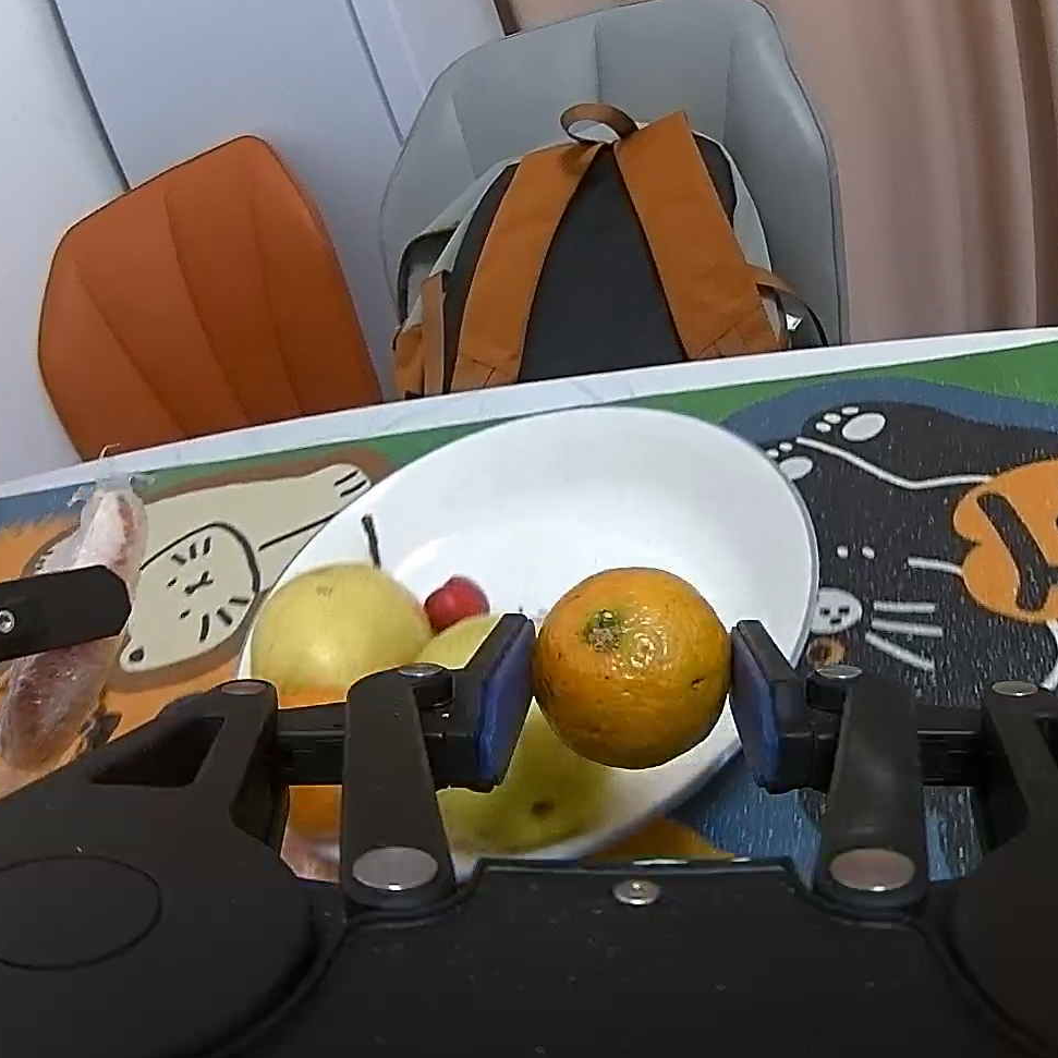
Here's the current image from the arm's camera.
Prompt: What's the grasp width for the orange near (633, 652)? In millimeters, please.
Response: The real-world width of the orange near (633, 652) is close to 32 millimeters.

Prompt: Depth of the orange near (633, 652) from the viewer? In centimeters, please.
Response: The range from the camera to the orange near (633, 652) is 12 centimeters.

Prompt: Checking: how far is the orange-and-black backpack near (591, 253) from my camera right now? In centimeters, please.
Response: From the lens, the orange-and-black backpack near (591, 253) is about 65 centimeters away.

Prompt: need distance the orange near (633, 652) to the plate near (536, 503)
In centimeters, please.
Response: From the orange near (633, 652) to the plate near (536, 503) it is 21 centimeters.

